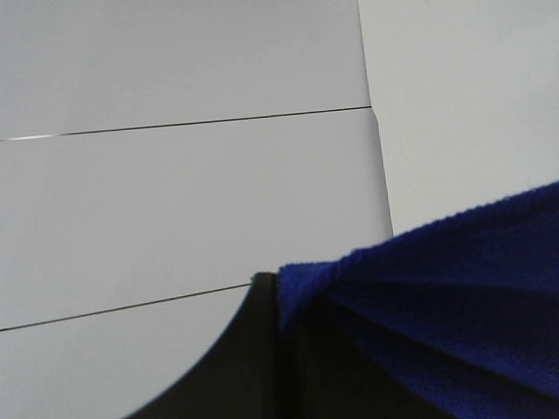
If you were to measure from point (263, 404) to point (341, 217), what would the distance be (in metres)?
1.041

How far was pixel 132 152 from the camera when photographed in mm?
1004

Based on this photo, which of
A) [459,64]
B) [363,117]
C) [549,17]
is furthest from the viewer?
[363,117]

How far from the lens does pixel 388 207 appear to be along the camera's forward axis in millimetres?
1121

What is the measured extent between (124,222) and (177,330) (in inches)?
10.98

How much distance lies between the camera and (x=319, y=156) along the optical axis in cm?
109.0

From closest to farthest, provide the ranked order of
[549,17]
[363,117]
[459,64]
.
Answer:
[549,17]
[459,64]
[363,117]

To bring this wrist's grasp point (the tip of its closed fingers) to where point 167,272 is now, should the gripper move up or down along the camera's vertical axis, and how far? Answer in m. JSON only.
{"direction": "down", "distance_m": 0.159}

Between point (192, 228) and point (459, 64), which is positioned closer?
point (459, 64)

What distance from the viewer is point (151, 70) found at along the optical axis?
3.354 feet

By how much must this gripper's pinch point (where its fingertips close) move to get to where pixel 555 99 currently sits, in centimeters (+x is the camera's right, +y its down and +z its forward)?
(38.3, -15.8, 47.9)

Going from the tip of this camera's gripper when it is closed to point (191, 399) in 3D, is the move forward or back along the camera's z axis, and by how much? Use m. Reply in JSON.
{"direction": "back", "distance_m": 0.057}

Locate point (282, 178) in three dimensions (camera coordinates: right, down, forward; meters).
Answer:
(0.012, -0.030, 1.067)

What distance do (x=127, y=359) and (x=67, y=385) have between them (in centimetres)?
13.4

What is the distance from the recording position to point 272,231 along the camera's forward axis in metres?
1.054

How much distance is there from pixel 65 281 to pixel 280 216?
50.5 cm

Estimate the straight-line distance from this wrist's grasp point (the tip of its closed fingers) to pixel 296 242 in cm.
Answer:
94.9

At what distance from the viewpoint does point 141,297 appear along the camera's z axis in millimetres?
989

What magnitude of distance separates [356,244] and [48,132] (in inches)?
30.37

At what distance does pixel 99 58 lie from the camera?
3.282ft

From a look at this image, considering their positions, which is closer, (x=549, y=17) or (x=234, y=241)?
(x=549, y=17)

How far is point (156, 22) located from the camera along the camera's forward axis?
102.9 cm

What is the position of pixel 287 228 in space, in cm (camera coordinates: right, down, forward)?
(2.5, 9.3, 106.2)

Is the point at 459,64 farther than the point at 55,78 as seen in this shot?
No

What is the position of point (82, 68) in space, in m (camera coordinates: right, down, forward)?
(-0.445, -0.278, 0.992)

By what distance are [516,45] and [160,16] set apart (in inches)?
30.16

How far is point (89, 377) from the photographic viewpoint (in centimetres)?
96.2
